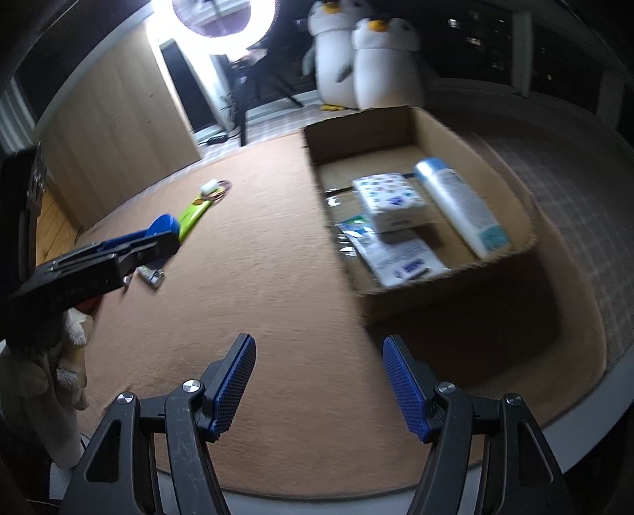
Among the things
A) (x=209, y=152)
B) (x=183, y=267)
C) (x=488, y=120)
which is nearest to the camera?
(x=183, y=267)

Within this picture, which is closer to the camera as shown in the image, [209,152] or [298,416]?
[298,416]

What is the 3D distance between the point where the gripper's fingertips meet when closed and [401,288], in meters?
0.06

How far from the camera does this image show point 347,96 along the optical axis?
1.280 ft

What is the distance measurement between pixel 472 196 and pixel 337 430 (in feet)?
0.80

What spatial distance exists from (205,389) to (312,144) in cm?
31.6

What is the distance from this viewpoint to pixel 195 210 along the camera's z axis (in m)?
0.33

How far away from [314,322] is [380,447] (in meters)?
0.12

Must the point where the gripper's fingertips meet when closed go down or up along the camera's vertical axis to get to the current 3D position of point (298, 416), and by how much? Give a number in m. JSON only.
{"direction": "down", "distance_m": 0.077}

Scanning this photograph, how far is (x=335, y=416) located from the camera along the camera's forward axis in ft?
0.55

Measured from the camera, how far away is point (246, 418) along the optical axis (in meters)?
0.18

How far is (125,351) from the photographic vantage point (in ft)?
0.81

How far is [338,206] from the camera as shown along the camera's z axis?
27.0 cm

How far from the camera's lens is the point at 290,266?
9.76 inches

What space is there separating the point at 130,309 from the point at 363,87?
0.50m

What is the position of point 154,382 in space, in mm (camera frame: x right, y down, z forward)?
(-186, 122, 214)

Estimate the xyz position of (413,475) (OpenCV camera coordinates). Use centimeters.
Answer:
(7.2, 14.9, 12.6)

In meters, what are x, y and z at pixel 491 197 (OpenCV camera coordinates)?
(0.171, -0.077, 0.188)

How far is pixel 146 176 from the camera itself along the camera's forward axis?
0.47m

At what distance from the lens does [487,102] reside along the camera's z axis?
14.78 inches

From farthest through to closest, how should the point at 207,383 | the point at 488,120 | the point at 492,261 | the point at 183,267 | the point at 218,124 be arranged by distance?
the point at 218,124, the point at 488,120, the point at 183,267, the point at 492,261, the point at 207,383

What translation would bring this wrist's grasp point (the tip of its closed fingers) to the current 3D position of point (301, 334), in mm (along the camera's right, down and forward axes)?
(-15, 15, 78)

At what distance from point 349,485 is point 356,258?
7.79 inches

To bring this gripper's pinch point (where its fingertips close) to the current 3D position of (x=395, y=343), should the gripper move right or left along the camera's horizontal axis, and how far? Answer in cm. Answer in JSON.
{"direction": "right", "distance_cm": 3.5}

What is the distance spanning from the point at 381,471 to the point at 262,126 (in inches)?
24.57

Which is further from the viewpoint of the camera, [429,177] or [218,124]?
[218,124]

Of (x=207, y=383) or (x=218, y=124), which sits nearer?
(x=207, y=383)
